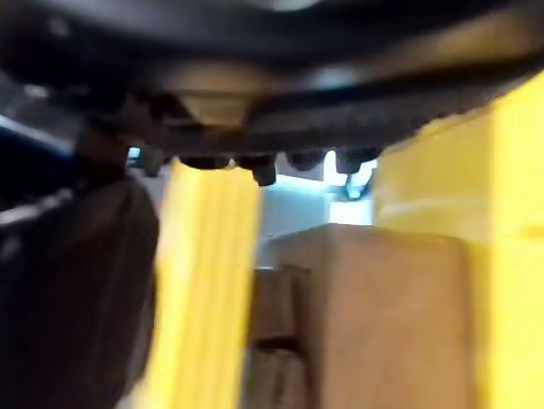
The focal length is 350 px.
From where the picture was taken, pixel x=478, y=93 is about 6.0 centimeters away.
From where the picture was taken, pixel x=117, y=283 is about 6.6 centimeters away.
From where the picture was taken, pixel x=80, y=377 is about 6.2 centimeters away.
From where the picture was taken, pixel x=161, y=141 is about 6.9 centimeters away.
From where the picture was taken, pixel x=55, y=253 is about 4.9 centimeters away.
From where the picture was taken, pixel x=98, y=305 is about 6.2 centimeters away.
